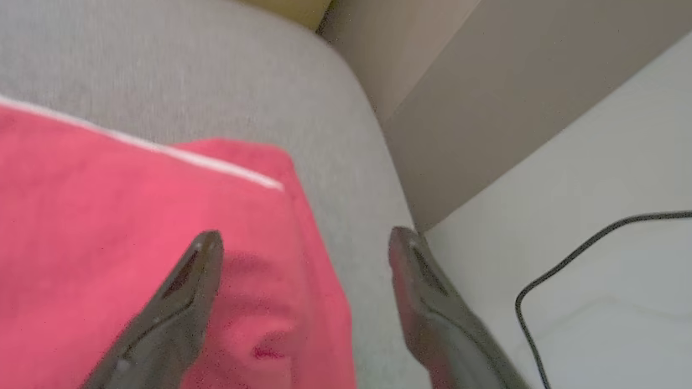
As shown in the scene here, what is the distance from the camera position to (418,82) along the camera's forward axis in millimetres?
383

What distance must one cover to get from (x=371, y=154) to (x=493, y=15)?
0.14 metres

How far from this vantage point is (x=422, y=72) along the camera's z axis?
377mm

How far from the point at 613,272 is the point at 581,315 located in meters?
0.05

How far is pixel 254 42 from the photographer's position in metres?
0.32

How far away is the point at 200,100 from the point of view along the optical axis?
25.0cm

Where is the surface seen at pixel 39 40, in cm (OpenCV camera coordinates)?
(-17.0, -8.6, 21.4)

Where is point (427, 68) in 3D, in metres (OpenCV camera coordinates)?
(0.070, -0.110, 0.374)

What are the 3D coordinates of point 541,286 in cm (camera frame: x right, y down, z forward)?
(21.5, 10.2, 47.9)

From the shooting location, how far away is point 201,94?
0.833 feet

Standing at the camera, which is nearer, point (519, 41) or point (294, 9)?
point (519, 41)

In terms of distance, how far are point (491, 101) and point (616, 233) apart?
0.18m

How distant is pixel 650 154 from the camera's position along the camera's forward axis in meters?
0.43

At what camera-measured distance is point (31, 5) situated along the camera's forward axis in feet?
0.74

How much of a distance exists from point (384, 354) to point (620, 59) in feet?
1.22

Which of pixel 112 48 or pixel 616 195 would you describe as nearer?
pixel 112 48

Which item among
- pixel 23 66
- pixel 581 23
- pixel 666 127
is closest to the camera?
pixel 23 66

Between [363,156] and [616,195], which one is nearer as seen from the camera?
[363,156]

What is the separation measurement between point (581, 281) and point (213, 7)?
43.7 centimetres

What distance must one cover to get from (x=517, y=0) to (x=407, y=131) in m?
0.15

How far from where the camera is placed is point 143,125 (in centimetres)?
21.7

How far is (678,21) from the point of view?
1.275ft

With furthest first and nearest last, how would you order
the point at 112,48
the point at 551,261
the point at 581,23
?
1. the point at 551,261
2. the point at 581,23
3. the point at 112,48
